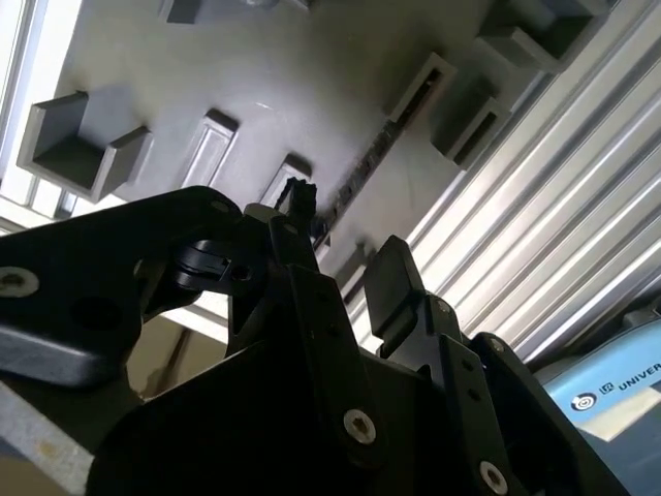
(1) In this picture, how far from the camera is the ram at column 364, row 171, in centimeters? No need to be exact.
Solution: Roughly 23 centimeters from the viewpoint.
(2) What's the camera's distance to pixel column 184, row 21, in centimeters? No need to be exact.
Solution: I'd say 18 centimeters.
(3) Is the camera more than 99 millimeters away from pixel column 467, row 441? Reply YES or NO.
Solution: NO
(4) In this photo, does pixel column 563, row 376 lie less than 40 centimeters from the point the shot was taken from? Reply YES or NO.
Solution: YES
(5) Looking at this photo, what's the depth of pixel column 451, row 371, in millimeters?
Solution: I'd estimate 87 millimeters.
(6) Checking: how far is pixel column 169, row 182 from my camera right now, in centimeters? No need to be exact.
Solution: It's about 23 centimeters away.
